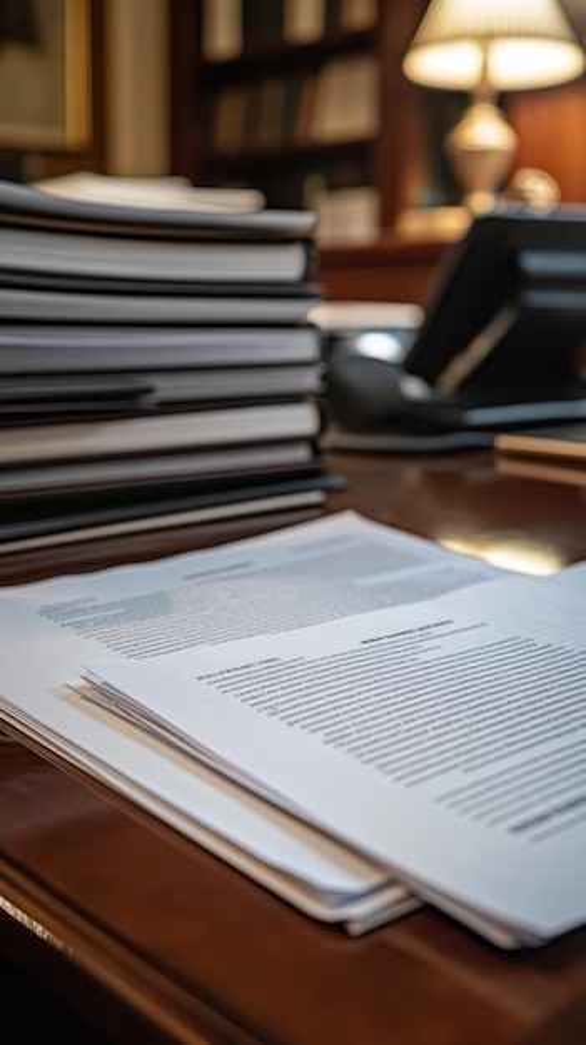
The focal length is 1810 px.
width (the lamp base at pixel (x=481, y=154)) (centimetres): 15.3
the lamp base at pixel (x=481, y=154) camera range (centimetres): 412.7
